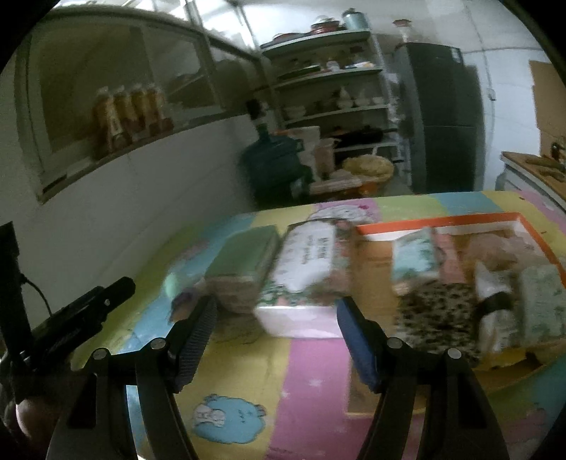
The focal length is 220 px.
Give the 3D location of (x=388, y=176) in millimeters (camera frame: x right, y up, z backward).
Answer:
(615, 365, -1068)

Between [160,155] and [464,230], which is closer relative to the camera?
[464,230]

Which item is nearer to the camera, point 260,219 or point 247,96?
point 260,219

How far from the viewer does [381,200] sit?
0.382m

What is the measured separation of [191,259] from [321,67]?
1.924 m

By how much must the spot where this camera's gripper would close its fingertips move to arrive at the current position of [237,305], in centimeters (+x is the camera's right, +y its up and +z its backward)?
(-4.9, -3.7, -11.3)

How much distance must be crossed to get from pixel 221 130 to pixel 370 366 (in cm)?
97.0

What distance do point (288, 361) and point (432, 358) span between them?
15.1cm

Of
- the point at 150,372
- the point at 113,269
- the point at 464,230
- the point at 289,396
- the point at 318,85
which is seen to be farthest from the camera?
the point at 318,85

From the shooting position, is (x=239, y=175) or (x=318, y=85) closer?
(x=239, y=175)

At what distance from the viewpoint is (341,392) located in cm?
14.4

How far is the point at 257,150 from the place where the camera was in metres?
0.935

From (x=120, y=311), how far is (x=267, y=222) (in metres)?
0.352

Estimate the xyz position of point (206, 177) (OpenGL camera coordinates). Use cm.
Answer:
(-25.5, 22.5, -71.7)

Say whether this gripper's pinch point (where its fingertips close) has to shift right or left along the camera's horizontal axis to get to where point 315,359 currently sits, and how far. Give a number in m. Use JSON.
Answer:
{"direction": "right", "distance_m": 0.033}

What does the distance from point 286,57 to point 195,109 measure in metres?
1.469

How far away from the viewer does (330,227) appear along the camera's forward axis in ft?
0.814

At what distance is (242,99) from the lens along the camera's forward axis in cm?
129.7

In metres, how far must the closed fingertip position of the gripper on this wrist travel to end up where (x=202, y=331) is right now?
0.053

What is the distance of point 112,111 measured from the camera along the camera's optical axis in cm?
33.2

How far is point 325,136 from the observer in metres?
1.755

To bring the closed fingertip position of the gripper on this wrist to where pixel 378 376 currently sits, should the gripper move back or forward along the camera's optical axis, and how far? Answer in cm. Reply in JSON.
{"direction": "back", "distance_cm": 7.0}

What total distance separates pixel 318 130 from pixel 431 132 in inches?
40.13

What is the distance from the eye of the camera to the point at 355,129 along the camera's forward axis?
1.783 metres

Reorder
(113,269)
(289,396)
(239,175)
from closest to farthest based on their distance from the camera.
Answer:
(289,396) < (113,269) < (239,175)

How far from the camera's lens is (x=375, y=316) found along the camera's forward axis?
193 millimetres

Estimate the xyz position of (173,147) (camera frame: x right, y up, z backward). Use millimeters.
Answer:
(-318, 284, -561)
